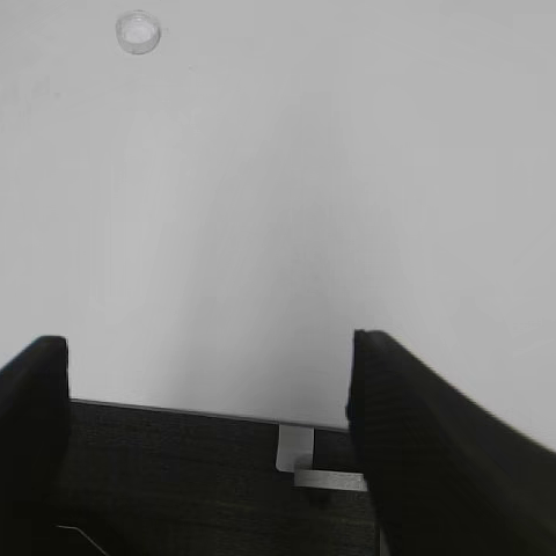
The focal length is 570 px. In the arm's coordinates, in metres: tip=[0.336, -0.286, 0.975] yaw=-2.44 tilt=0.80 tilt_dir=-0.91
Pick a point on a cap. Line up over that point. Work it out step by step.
Cap: pixel (138, 30)
Going straight down, the gripper lands at: (182, 465)
Offset right in the picture ≈ -0.039 m
Offset up in the picture ≈ 0.279 m
Picture right, in the arm's axes = (cos(yaw), sin(yaw)) = (cos(-2.44), sin(-2.44)) = (-0.764, -0.645)
Picture up, in the arm's axes = (-sin(yaw), cos(yaw)) = (0.645, -0.764)
Move = offset right * picture right + offset up * picture up = -0.039 * (-0.764, -0.645) + 0.279 * (0.645, -0.764) = (0.210, -0.188) m
New position = tip + move = (0.336, -0.286) + (0.210, -0.188) = (0.546, -0.474) m
Length of the move = sqrt(0.210^2 + (-0.188)^2) = 0.282 m
Lined up before the move (within 0.02 m)? 0.282 >= 0.02, so no
